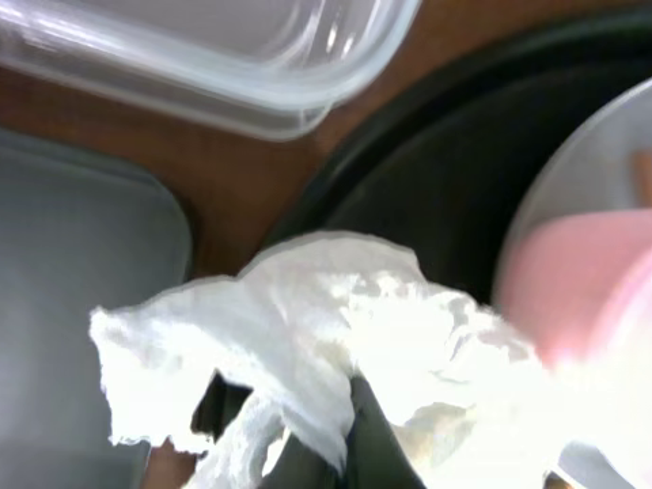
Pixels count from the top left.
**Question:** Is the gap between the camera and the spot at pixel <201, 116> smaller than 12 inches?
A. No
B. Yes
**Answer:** B. Yes

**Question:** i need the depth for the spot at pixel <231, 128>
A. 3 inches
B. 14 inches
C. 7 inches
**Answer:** C. 7 inches

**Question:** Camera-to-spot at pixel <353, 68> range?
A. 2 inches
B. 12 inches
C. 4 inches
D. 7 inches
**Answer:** D. 7 inches

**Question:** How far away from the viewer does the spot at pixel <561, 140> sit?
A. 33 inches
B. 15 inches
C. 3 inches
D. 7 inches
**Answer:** D. 7 inches

